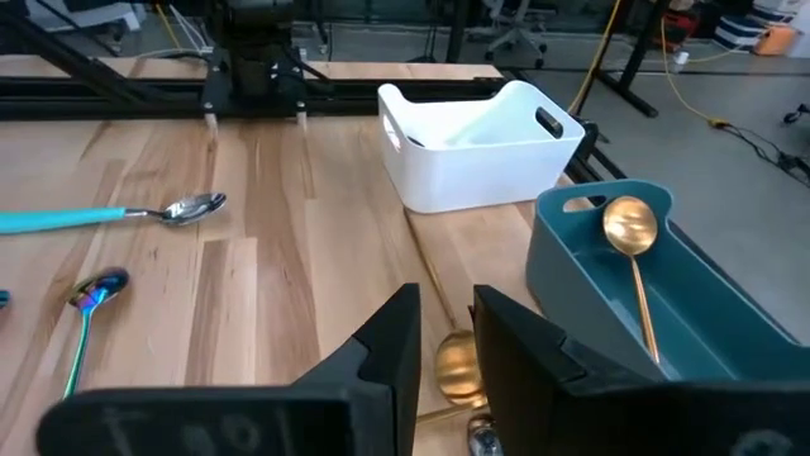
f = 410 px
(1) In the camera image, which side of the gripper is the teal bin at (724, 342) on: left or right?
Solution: right
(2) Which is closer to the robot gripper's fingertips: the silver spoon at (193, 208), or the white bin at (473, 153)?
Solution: white bin
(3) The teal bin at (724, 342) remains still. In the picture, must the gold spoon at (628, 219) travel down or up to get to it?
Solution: down
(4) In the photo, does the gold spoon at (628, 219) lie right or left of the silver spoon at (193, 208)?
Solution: right
